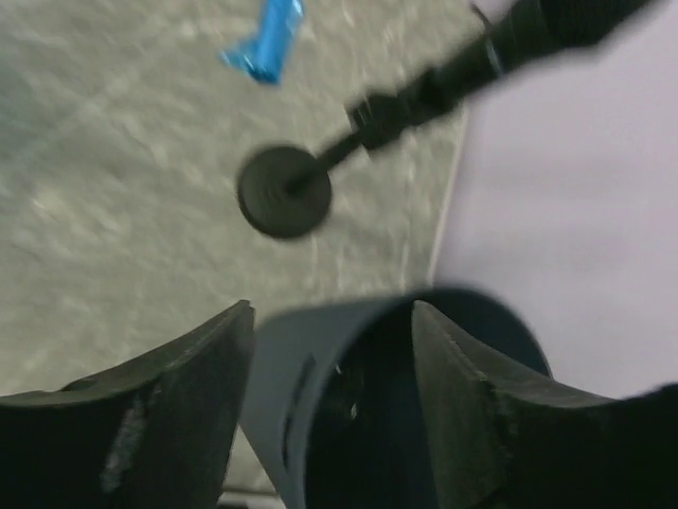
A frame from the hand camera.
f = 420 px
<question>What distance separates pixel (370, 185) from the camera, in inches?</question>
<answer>20.7 in</answer>
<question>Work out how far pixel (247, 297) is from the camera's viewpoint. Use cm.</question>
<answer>44.2 cm</answer>
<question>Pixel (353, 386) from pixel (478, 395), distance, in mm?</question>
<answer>429 mm</answer>
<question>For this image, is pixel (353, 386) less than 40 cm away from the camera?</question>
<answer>No</answer>
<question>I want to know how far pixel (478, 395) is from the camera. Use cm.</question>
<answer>6.9 cm</answer>
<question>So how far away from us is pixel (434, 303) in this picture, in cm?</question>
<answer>27.8 cm</answer>
